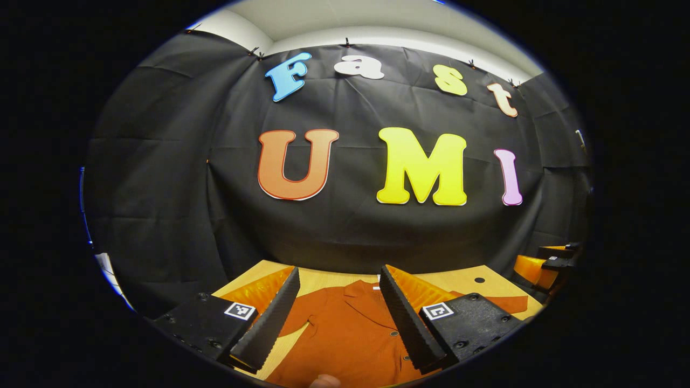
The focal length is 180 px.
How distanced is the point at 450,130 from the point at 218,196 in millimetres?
996

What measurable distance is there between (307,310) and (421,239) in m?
0.454

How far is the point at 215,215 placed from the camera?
23.32 inches

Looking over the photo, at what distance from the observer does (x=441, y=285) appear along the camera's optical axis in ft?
1.556

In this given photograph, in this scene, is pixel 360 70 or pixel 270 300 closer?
pixel 270 300

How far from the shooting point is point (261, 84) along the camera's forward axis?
0.588 meters

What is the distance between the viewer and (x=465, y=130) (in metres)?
0.524

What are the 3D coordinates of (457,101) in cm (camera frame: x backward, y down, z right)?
(-53.0, -49.6, 51.9)

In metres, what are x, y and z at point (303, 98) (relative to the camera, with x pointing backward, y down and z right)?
(-0.588, -0.468, -0.165)

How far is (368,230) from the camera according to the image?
0.564 m

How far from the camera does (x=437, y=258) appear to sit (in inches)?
22.16

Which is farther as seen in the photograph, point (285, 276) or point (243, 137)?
point (243, 137)

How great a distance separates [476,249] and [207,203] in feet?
3.866

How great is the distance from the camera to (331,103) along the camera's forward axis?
1.919ft

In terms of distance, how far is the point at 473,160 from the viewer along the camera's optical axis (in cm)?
51.6

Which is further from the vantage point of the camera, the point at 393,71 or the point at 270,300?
the point at 393,71

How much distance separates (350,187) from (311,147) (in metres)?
0.214

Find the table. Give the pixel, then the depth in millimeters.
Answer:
(458,280), 483 millimeters
